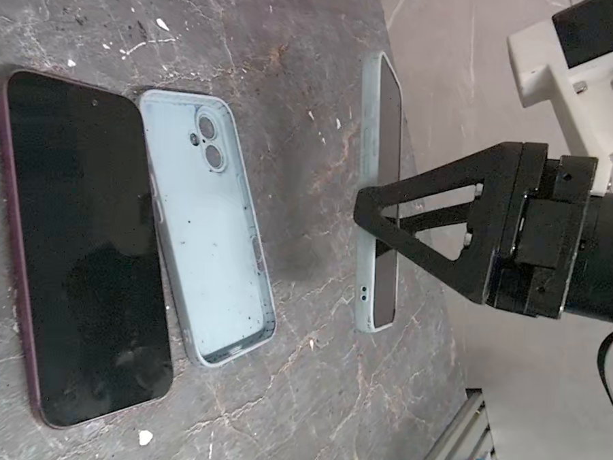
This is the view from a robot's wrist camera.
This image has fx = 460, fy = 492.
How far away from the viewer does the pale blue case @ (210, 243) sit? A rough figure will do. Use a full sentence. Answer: Looking through the camera, the pale blue case @ (210, 243) is about 28 centimeters away.
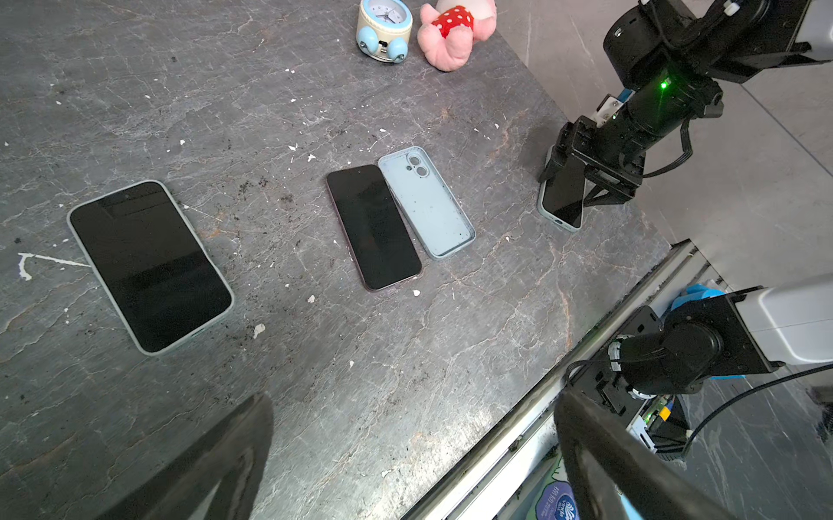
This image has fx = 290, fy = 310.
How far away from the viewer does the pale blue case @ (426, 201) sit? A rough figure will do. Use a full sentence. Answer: Looking through the camera, the pale blue case @ (426, 201) is about 39 centimeters away.
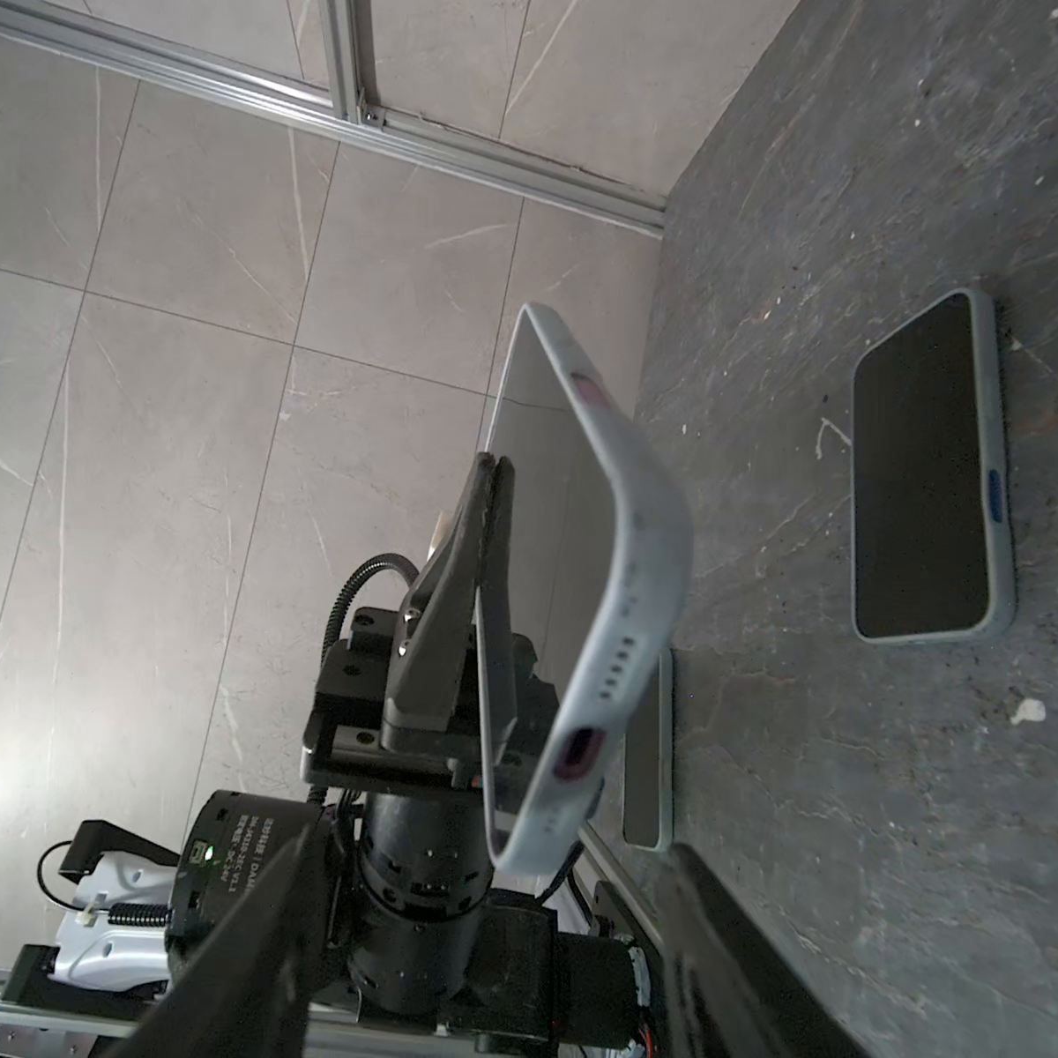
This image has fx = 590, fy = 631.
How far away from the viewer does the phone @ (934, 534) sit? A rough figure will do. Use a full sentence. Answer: Looking through the camera, the phone @ (934, 534) is about 26 centimeters away.
